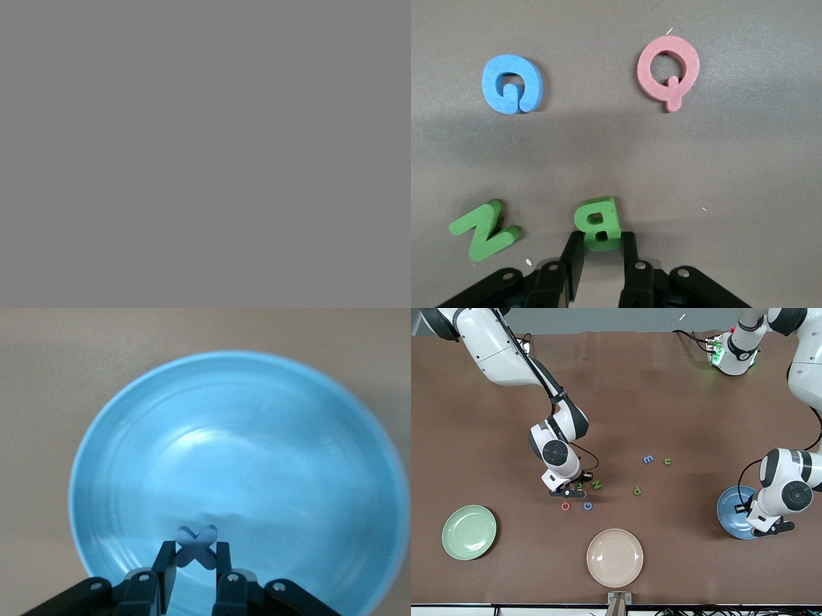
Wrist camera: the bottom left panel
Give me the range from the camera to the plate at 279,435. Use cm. 16.5
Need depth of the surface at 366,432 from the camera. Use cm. 14.2
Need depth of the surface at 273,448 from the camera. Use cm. 16.8
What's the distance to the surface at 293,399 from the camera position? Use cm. 15.1
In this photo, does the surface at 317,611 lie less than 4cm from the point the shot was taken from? no
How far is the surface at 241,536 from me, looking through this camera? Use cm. 18.4
